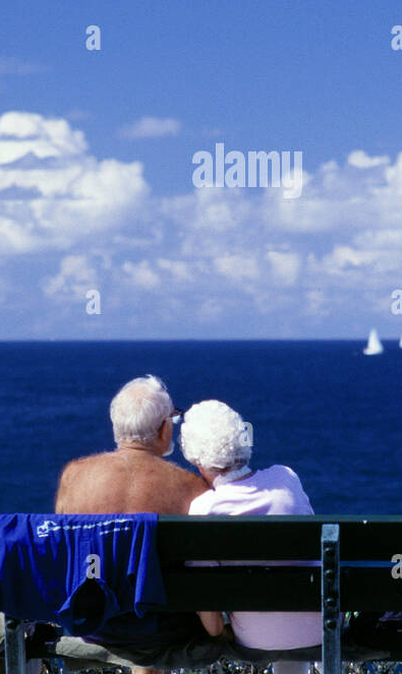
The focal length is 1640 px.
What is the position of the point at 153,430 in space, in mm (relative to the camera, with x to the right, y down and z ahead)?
(-183, 358, 6343)

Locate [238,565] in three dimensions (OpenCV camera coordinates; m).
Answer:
(0.14, 0.85, 6.19)

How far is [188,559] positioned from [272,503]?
45 centimetres

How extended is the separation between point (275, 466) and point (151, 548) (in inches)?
25.1

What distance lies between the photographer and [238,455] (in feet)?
20.5

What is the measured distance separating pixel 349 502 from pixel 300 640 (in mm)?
48595

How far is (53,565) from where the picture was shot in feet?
19.9

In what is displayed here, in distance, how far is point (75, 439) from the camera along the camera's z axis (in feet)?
263

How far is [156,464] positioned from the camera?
6.35 metres

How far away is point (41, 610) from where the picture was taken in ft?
20.1

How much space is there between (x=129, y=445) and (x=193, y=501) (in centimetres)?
33

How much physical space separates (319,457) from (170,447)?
209 feet

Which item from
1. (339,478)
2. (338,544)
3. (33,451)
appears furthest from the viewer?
(33,451)

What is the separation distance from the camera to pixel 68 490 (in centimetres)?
636

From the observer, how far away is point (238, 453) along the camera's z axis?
6.25 m

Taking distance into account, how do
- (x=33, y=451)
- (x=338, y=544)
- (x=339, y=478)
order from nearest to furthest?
(x=338, y=544) → (x=339, y=478) → (x=33, y=451)

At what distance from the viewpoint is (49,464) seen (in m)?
69.1

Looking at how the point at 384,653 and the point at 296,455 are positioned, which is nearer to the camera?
the point at 384,653

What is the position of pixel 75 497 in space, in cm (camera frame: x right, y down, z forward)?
(-48, 61, 633)

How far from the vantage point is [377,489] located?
195 ft

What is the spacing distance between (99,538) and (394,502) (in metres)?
49.8

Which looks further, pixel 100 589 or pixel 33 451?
pixel 33 451

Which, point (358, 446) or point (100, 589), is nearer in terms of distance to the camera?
point (100, 589)
